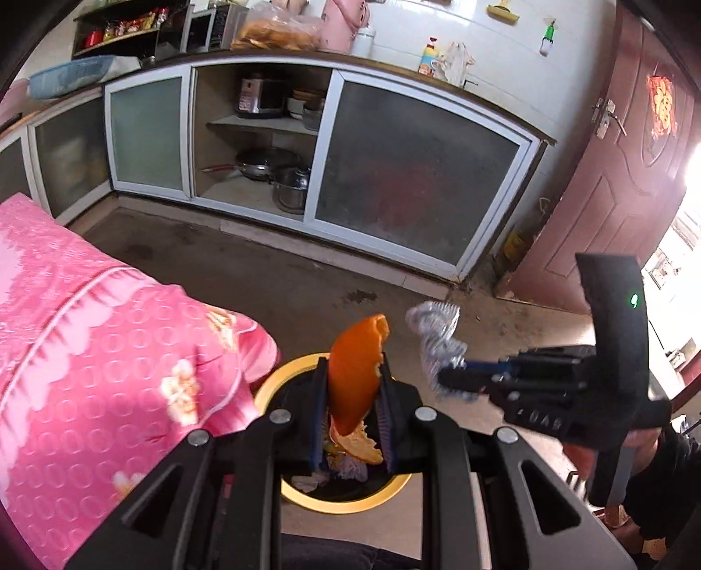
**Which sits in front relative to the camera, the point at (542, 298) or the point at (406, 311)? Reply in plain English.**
It looks like the point at (406, 311) is nearer.

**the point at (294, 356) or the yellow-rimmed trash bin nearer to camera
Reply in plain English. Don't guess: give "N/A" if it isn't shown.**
The yellow-rimmed trash bin, I think.

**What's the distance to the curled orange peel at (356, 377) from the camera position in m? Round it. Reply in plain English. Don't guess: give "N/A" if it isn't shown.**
It's 0.10 metres away.

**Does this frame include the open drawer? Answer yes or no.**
No.

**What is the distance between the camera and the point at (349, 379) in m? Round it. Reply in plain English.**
The point at (349, 379) sits about 0.10 metres away.

